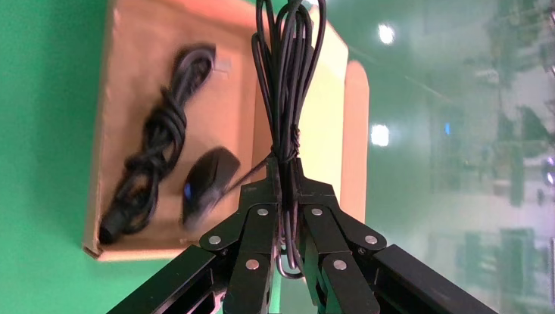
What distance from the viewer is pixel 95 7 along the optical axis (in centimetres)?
29.1

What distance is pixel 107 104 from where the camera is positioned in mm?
282

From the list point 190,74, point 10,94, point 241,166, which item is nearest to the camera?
point 10,94

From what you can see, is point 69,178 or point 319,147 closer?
point 69,178

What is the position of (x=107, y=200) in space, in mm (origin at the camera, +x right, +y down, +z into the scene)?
(-150, 38, 282)

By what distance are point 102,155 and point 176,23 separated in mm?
155

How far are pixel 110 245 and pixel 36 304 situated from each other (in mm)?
69

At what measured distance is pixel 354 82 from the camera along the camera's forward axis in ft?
1.747

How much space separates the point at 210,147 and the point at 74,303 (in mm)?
190

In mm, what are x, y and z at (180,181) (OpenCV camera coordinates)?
(-99, 25, 333)

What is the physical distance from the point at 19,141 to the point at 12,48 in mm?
72

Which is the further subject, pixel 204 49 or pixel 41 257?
pixel 204 49

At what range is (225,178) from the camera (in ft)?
1.116

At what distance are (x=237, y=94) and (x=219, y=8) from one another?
93 millimetres

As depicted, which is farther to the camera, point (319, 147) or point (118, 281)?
point (319, 147)

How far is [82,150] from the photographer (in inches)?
10.92

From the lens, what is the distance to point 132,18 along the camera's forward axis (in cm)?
30.6

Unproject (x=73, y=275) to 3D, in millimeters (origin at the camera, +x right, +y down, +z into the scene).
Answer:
(-173, 100, 267)

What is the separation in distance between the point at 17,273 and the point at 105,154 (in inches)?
4.42

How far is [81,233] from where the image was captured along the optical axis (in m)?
0.273

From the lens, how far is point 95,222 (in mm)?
265

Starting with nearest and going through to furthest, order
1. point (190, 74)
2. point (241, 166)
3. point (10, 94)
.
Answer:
1. point (10, 94)
2. point (190, 74)
3. point (241, 166)

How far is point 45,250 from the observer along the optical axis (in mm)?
255
